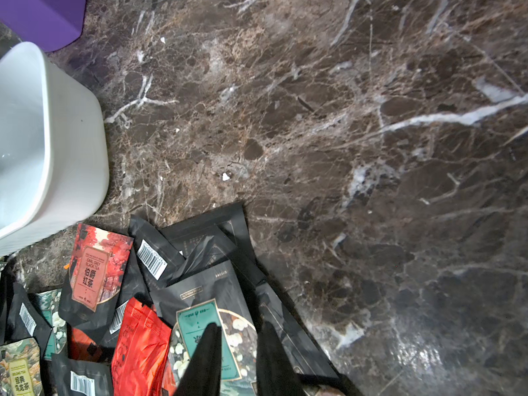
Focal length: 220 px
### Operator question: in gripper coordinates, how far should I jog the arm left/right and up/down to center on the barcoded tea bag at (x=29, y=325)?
22.6 cm to the left and 13.1 cm down.

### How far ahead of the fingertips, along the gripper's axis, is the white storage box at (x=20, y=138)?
22.2 cm.

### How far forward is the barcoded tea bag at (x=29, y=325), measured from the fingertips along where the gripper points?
9.6 cm.

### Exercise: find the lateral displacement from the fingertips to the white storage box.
27.6 cm to the left.

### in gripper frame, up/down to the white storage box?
3.1 cm up.

